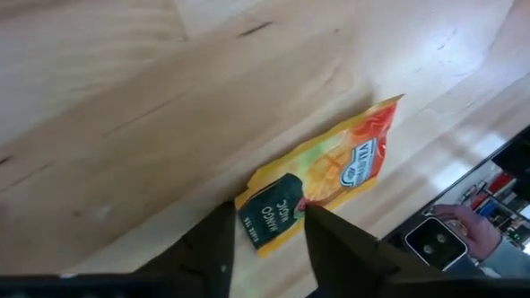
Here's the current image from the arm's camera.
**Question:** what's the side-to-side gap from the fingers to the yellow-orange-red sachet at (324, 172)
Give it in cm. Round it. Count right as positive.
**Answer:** 2

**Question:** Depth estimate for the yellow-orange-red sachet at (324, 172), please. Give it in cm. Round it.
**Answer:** 12

